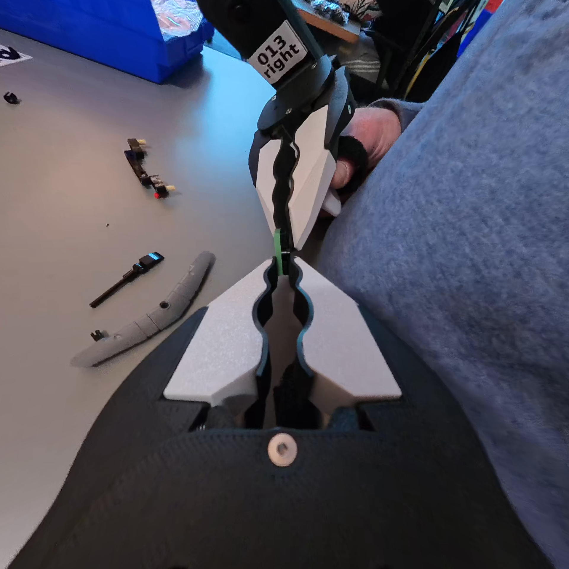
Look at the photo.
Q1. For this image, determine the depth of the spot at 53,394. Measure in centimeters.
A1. The camera is 13.1 centimeters from the spot at 53,394.

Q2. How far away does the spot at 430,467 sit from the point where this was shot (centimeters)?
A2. 4.7 centimeters or so.

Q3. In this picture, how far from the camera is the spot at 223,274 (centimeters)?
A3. Estimated at 19.9 centimeters.

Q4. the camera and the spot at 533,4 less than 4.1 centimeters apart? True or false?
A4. False

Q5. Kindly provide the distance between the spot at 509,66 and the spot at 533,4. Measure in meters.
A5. Around 0.026 meters.

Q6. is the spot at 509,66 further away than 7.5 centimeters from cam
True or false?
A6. True

